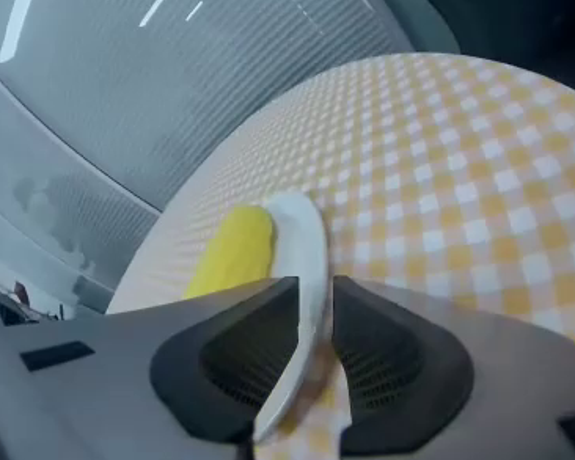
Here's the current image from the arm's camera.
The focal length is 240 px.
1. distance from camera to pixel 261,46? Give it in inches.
I'd estimate 19.2 inches.
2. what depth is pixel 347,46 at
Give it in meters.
That's 0.483 meters.
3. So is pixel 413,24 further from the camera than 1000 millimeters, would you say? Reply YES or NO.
NO.
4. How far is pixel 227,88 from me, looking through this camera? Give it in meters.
That's 0.576 meters.
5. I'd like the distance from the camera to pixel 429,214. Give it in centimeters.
Its depth is about 10.9 centimeters.
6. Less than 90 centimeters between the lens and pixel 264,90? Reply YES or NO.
YES.
